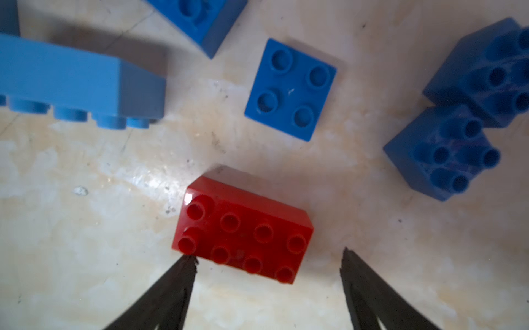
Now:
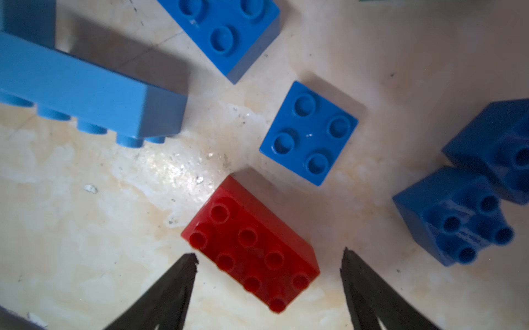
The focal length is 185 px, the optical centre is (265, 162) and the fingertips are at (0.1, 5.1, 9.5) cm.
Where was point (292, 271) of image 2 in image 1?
[286, 237]
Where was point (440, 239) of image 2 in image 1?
[433, 175]
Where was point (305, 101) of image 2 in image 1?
[282, 55]
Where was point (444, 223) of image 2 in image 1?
[434, 155]
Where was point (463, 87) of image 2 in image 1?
[433, 28]
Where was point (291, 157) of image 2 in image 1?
[277, 116]
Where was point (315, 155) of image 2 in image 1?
[299, 107]
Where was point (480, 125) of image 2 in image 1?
[453, 59]
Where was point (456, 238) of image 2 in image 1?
[448, 169]
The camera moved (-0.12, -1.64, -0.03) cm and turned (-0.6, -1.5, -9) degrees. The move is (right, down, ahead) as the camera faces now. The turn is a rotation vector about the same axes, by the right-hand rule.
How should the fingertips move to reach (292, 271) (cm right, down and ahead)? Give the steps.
Same point in image 1: (286, 237)
Lens distortion: small
With the camera's turn undone = (286, 237) rotated by (0.6, 1.5, 9) degrees = (279, 238)
Shift in y = 238 - 271 = -33 px
Pixels from centre = 238 - 162 = 76 px
Depth = (focal length · move down - pixels from centre · move ahead) / shift = (185 · (-1.64) - 76 · (-0.03)) / (-33) = (-303.4 - (-2.28)) / (-33) = -301.12 / (-33) = 9.1 cm
Right of the camera ≈ 1.3 cm
Down from the camera ≈ 5.0 cm
From the fingertips = (right, down, depth) - fingertips = (1.3, 5.0, 9.1) - (0.1, 5.1, 9.5) = (1.2, -0.1, -0.4) cm
Between the fingers? yes
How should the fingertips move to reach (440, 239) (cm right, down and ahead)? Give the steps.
Same point in image 1: (433, 175)
Lens distortion: small, but non-square pixels can throw off triangulation
Estimated depth ≈ 8.6 cm
Right of the camera ≈ 8.2 cm
Down from the camera ≈ 3.3 cm
From the fingertips = (right, down, depth) - fingertips = (8.2, 3.3, 8.6) - (0.1, 5.1, 9.5) = (8.1, -1.8, -0.9) cm
Between the fingers? no
